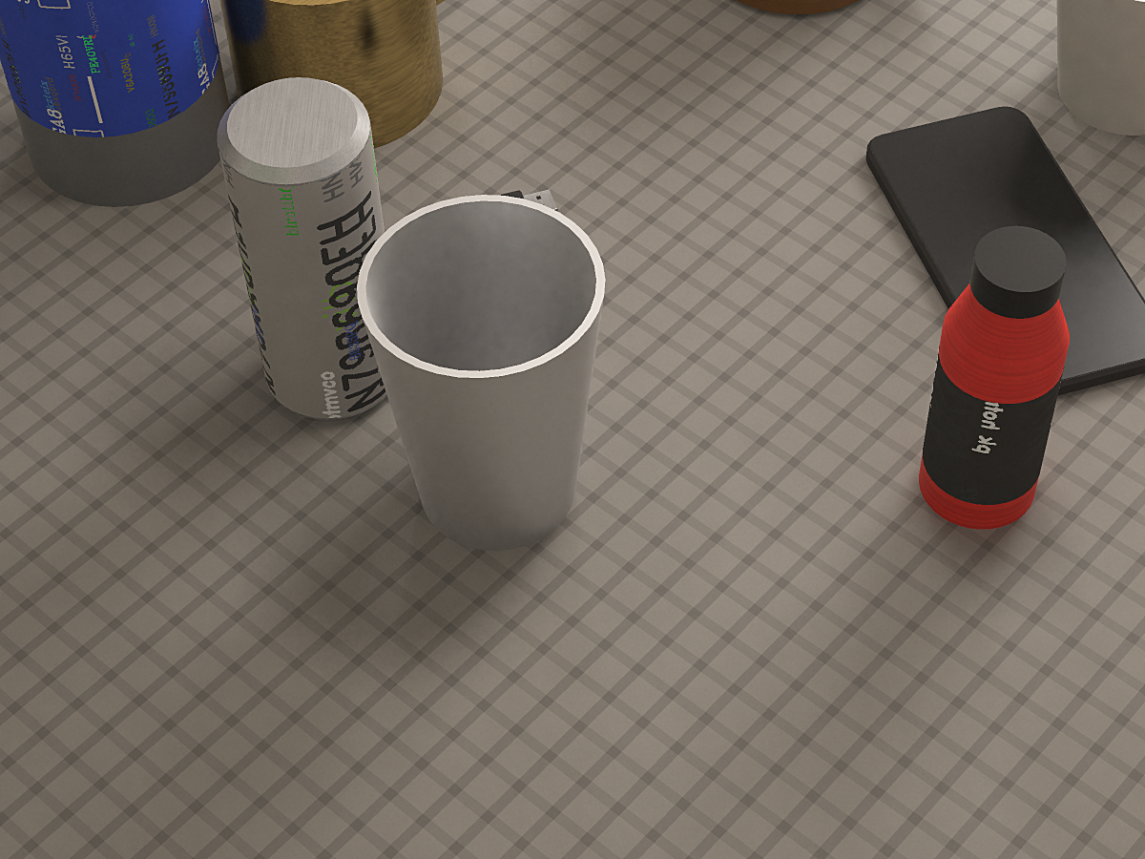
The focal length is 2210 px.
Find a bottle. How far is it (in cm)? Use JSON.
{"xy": [996, 382], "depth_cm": 74.7}
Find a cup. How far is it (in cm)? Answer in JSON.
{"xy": [481, 317], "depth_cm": 80.3}
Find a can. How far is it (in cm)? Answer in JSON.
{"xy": [305, 239], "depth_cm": 76.9}
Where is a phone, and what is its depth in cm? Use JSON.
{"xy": [1004, 187], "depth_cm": 91.0}
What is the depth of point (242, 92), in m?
0.94
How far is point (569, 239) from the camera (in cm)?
75.9
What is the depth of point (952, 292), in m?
0.87
